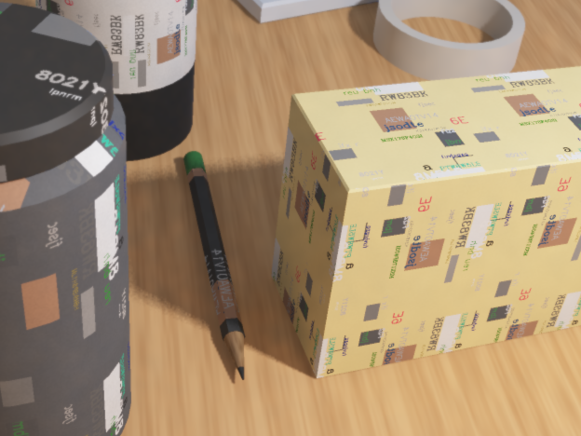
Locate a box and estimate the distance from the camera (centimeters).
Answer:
(487, 208), 34.3 centimeters

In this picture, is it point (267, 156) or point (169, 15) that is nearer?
point (169, 15)

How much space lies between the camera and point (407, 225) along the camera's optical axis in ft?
1.101

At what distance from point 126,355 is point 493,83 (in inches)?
7.04

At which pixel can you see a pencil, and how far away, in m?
(216, 260), 0.412 m

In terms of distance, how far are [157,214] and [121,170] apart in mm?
173

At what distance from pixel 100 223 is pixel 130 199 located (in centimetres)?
18.5

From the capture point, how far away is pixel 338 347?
368 millimetres

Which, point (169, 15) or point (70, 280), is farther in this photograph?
point (169, 15)

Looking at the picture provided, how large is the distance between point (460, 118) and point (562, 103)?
4.7 cm

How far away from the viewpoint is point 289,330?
396 millimetres

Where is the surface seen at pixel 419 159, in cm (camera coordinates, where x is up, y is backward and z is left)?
(2.1, -33.3, -4.6)

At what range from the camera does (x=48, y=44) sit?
26.7 centimetres

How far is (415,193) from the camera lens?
32.6 centimetres

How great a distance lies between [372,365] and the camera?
38.3cm

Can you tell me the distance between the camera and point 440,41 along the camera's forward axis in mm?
550

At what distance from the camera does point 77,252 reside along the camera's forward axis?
10.46 inches

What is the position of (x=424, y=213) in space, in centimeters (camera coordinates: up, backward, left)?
(0.1, -33.4, -4.7)
